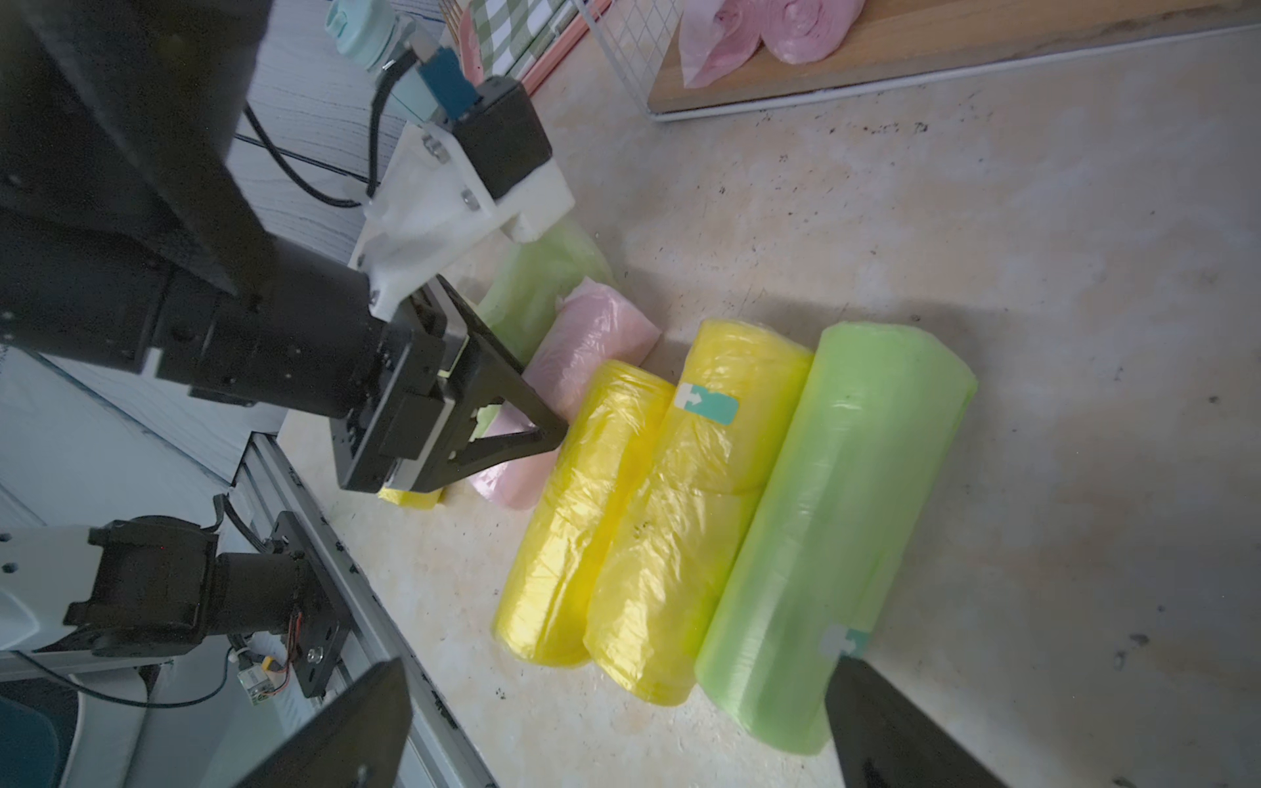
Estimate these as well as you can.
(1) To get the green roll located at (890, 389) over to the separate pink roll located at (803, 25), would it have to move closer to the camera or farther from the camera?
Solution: Farther
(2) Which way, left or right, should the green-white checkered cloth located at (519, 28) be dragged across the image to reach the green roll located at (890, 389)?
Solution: Right
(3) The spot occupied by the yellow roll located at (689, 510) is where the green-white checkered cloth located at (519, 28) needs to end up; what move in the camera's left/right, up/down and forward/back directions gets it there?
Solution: Right 11.8 centimetres, down 36.1 centimetres and back 23.9 centimetres
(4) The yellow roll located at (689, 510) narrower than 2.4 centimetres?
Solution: No
